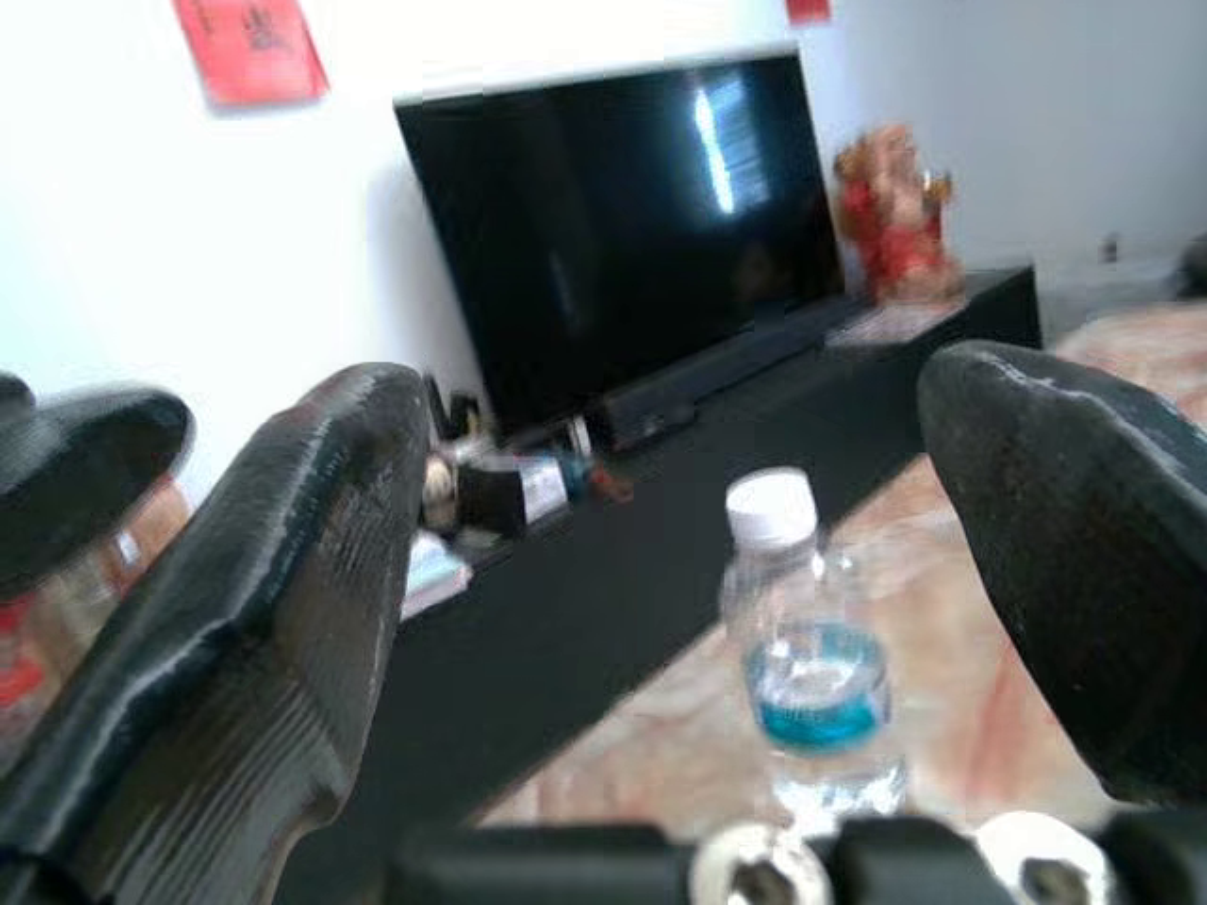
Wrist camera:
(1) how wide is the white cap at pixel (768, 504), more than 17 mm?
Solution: Yep
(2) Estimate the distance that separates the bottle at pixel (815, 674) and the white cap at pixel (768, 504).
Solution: My estimate is 0.062 m.
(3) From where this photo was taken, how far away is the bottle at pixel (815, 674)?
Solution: About 0.261 m from the camera.
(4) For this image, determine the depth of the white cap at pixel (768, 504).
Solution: 0.255 m from the camera.
